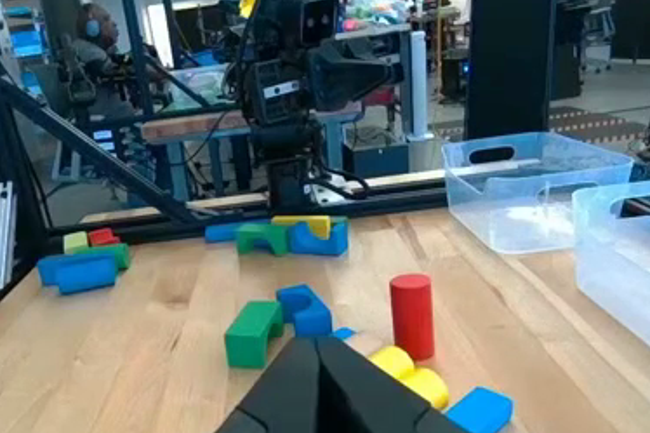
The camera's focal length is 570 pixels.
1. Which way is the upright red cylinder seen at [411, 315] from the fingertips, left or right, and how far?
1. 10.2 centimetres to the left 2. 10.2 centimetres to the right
2.
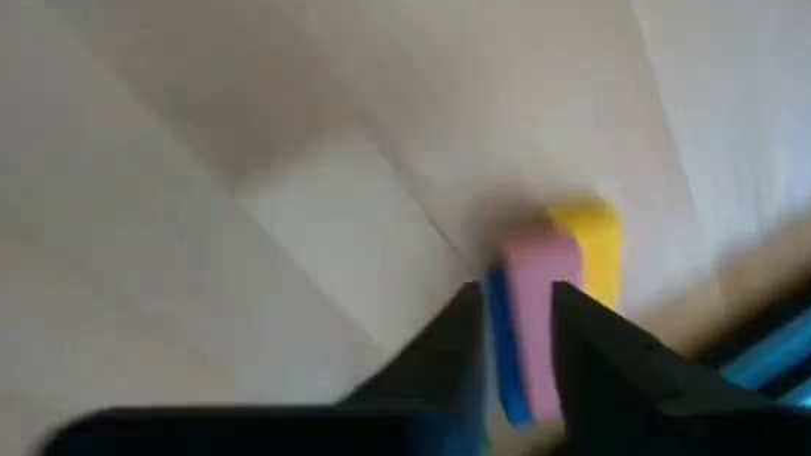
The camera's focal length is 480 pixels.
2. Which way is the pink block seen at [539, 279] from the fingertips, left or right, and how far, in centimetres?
1.4 centimetres to the right
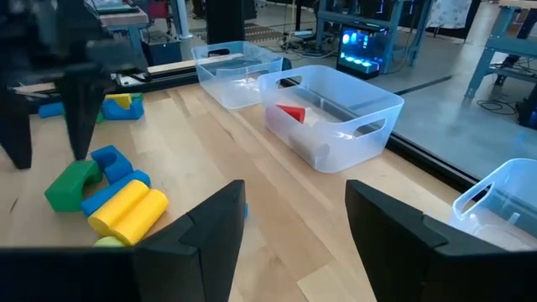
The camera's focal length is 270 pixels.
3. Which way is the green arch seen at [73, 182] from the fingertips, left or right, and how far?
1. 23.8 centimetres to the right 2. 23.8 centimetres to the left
2.
